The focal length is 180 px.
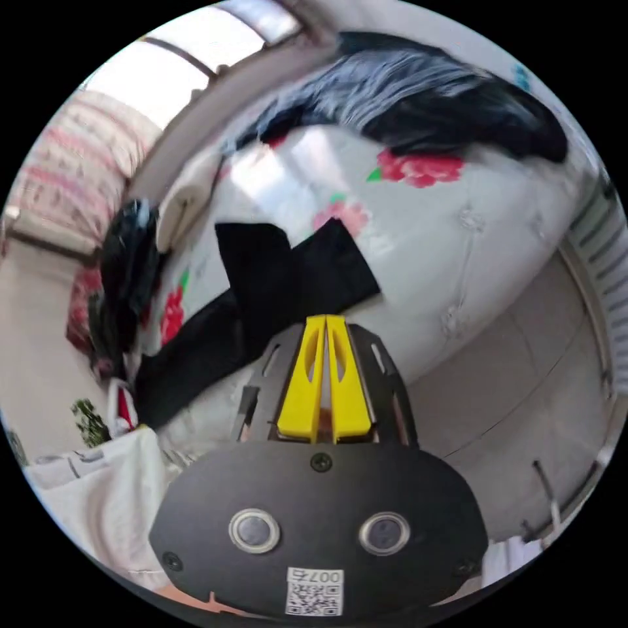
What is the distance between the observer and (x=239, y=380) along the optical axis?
0.26 m

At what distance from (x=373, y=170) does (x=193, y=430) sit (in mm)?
606

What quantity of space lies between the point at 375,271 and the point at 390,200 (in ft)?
0.35

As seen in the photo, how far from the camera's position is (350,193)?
9.07 inches

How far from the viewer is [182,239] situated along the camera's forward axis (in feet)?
1.65

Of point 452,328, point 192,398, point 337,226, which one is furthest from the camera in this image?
point 192,398

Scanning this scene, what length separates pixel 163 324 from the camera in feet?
1.53

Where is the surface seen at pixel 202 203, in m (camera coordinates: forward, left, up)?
(0.435, 0.348, 0.359)

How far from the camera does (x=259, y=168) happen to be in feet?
1.18

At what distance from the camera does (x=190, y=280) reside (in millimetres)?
400

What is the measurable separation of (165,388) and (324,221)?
1.755 feet

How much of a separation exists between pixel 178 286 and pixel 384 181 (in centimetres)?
55.9

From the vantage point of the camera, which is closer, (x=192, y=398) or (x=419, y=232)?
(x=419, y=232)

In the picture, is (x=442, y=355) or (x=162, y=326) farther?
(x=162, y=326)

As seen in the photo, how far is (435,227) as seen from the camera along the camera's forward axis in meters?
0.17

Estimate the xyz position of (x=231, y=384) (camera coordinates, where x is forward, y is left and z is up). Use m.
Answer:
(0.270, 0.137, -0.105)

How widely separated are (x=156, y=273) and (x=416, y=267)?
2.765 ft

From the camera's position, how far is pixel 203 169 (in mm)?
413

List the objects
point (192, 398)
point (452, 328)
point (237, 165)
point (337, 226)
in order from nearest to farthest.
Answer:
point (452, 328)
point (337, 226)
point (192, 398)
point (237, 165)

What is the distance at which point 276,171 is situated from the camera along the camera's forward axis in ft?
1.06

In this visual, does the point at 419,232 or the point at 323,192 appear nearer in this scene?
the point at 419,232

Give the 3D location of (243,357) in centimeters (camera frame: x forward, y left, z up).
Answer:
(26.1, 10.8, -5.6)

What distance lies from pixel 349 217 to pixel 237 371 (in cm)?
28.0
